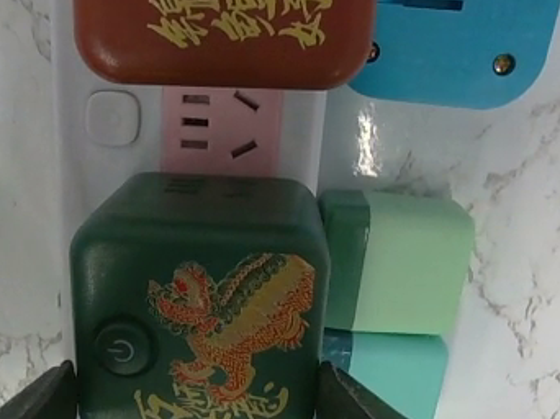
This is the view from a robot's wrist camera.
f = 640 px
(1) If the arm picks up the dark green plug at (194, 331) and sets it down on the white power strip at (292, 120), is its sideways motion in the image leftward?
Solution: no
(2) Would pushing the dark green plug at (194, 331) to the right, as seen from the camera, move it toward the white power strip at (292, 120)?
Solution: yes
